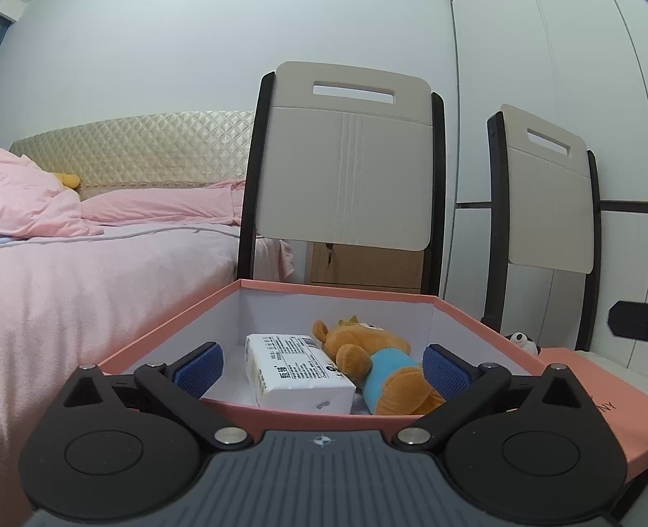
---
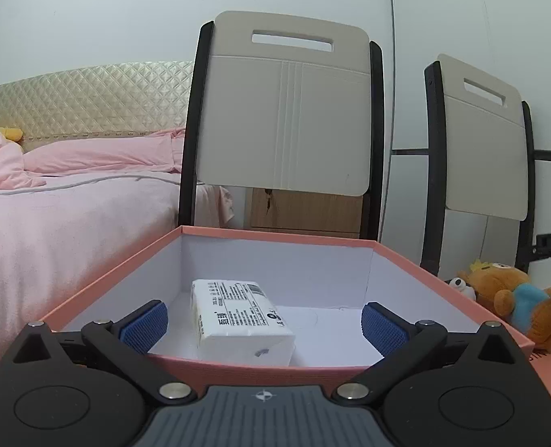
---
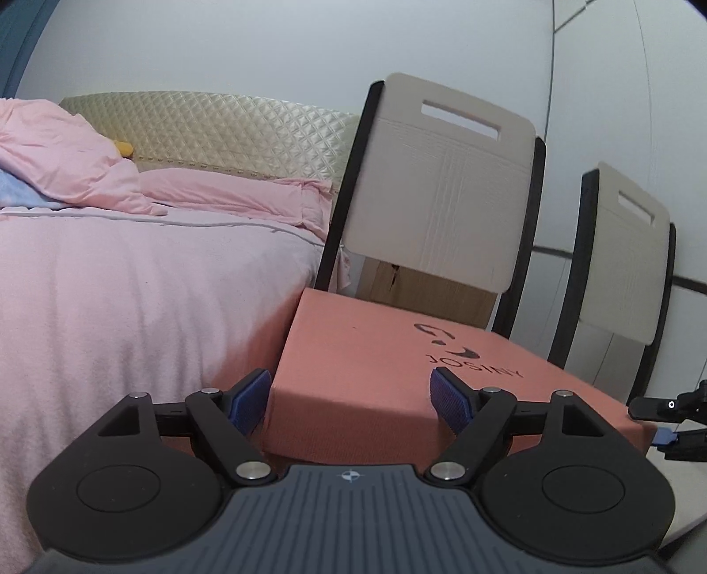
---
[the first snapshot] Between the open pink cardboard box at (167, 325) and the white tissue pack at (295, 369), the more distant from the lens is the white tissue pack.
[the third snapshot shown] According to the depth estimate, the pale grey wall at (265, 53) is 1.169 metres from the camera.
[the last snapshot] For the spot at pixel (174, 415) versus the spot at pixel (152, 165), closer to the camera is the spot at pixel (174, 415).
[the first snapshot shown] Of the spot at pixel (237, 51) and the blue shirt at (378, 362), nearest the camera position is the blue shirt at (378, 362).
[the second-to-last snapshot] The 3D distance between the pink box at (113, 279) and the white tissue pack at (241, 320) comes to 0.122 metres.
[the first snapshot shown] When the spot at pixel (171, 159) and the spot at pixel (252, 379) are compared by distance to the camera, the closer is the spot at pixel (252, 379).
